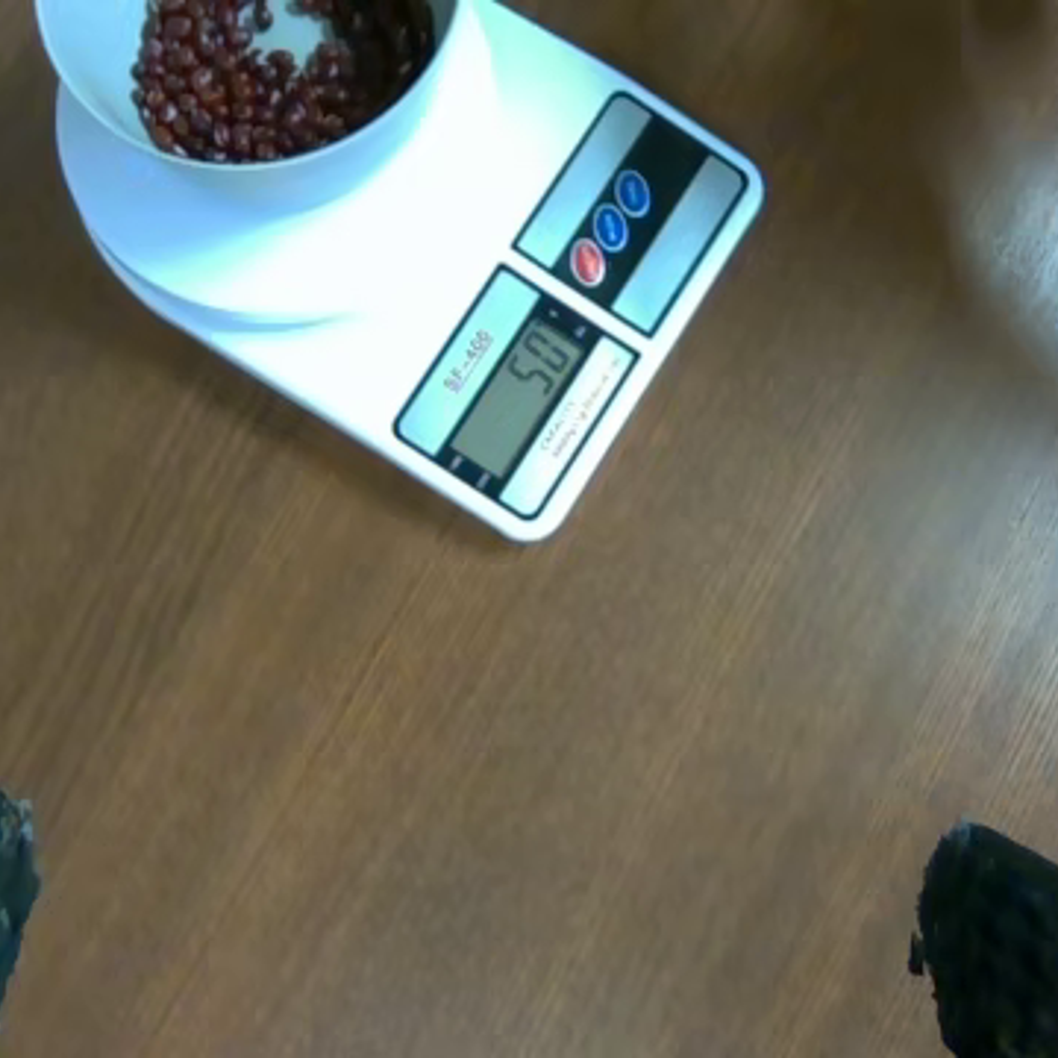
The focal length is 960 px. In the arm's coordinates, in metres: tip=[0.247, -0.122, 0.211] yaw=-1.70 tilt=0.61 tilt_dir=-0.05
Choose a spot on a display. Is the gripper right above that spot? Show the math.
Display: at (521, 395)
Going straight down, the gripper lands at: (523, 738)
Error right in the image ≈ 0.000 m
Error up in the image ≈ 0.111 m
Image right, in the arm's axes = (cos(yaw), sin(yaw)) = (cos(-1.70), sin(-1.70)) = (-0.129, -0.992)
Image up, in the arm's axes = (-sin(yaw), cos(yaw)) = (0.992, -0.129)
Move = error right · image right + error up · image up = 0.000 · (-0.129, -0.992) + 0.111 · (0.992, -0.129) = (0.110, -0.014) m
Goal = tip + move = (0.247, -0.122) + (0.110, -0.014) = (0.357, -0.136) m
Distance to move = √(0.110² + (-0.014)²) = 0.111 m
Lined up (within 0.02 m)? 0.111 ≥ 0.02, so no
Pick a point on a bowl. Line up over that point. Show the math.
Bowl: at (95, 60)
Going straight down, the gripper lands at: (523, 738)
Error right in the image ≈ -0.126 m
Error up in the image ≈ 0.199 m
Image right, in the arm's axes = (cos(yaw), sin(yaw)) = (cos(-1.70), sin(-1.70)) = (-0.129, -0.992)
Image up, in the arm's axes = (-sin(yaw), cos(yaw)) = (0.992, -0.129)
Move = error right · image right + error up · image up = -0.126 · (-0.129, -0.992) + 0.199 · (0.992, -0.129) = (0.214, 0.099) m
Goal = tip + move = (0.247, -0.122) + (0.214, 0.099) = (0.461, -0.023) m
Distance to move = √(0.214² + 0.099²) = 0.236 m
Lined up to begin with (within 0.02 m)? 0.236 ≥ 0.02, so no
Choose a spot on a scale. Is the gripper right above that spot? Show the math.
Scale: at (454, 307)
Going straight down, the gripper lands at: (523, 738)
Error right in the image ≈ -0.022 m
Error up in the image ≈ 0.139 m
Image right, in the arm's axes = (cos(yaw), sin(yaw)) = (cos(-1.70), sin(-1.70)) = (-0.129, -0.992)
Image up, in the arm's axes = (-sin(yaw), cos(yaw)) = (0.992, -0.129)
Move = error right · image right + error up · image up = -0.022 · (-0.129, -0.992) + 0.139 · (0.992, -0.129) = (0.141, 0.004) m
Goal = tip + move = (0.247, -0.122) + (0.141, 0.004) = (0.388, -0.118) m
Distance to move = √(0.141² + 0.004²) = 0.141 m
Lined up (within 0.02 m)? 0.141 ≥ 0.02, so no
